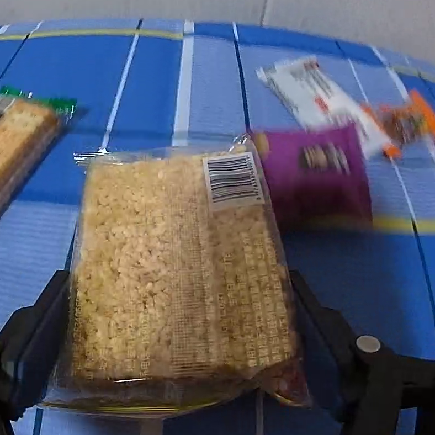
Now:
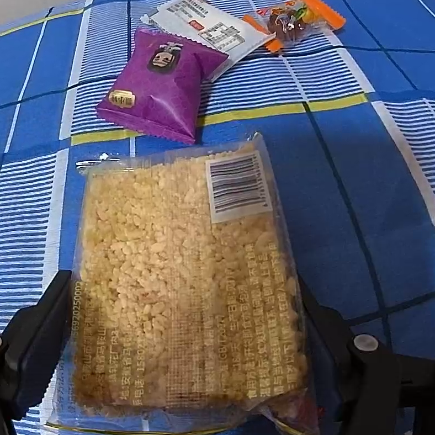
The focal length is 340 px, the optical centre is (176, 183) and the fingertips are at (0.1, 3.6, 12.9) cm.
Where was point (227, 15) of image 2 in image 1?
[352, 103]
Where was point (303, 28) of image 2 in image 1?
[416, 139]
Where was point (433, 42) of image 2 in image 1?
out of view
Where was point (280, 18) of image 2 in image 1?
[402, 123]
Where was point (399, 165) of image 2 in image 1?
out of view
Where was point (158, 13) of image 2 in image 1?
[278, 74]
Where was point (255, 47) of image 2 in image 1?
[378, 150]
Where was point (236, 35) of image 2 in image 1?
[361, 130]
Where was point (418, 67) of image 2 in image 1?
out of view
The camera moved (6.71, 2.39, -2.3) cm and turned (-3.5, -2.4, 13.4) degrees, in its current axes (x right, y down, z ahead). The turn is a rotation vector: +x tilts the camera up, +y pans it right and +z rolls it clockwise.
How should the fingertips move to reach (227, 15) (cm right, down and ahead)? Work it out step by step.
Match in image 1: (352, 103)
Lens distortion: too large to triangulate
Depth ≈ 20.1 cm
Right of the camera ≈ 3.4 cm
Down from the camera ≈ -10.9 cm
From the fingertips = (right, down, depth) - fingertips = (3.4, -10.9, 20.1) - (0.1, 3.6, 12.9) = (3.3, -14.5, 7.2) cm
Between the fingers? no
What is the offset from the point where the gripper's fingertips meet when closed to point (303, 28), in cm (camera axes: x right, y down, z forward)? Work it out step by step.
Match in image 1: (416, 139)
Lens distortion: too large to triangulate
Depth ≈ 19.0 cm
Right of the camera ≈ 8.1 cm
Down from the camera ≈ -9.9 cm
From the fingertips = (right, down, depth) - fingertips = (8.1, -9.9, 19.0) - (0.1, 3.6, 12.9) = (8.0, -13.5, 6.1) cm
Between the fingers? no
